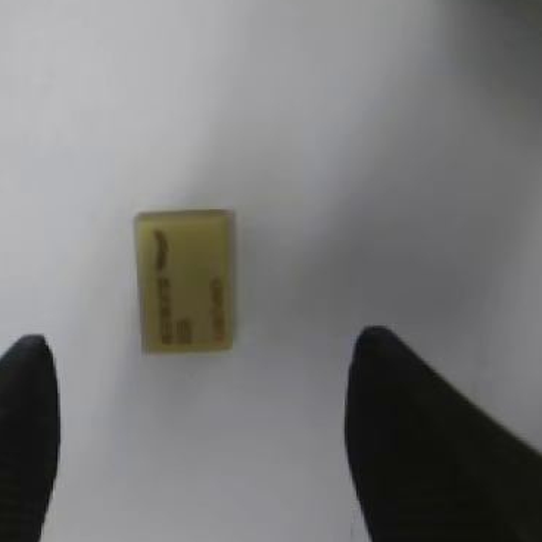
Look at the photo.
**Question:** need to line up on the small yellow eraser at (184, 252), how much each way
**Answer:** left: 0.1 in and up: 0.2 in

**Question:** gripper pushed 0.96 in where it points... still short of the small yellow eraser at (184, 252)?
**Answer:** yes

